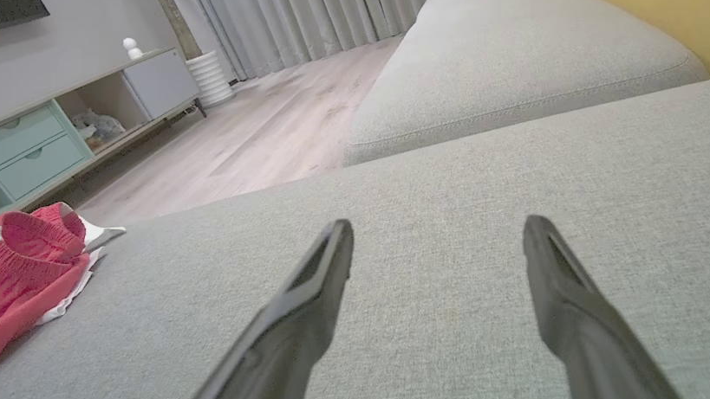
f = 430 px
How far from the camera would you say the surface at (x=29, y=133) is, in centimeters? No need to be exact. Write numbers in words.
Two hundred eleven centimetres.
Checking: how far is the surface at (x=676, y=209) from my camera right now, in centimeters? No need to be exact. Write numbers in words.
Twenty-two centimetres.
the depth at the surface at (x=290, y=306), in centimeters? No need to be exact. Write numbers in words.
Eight centimetres.
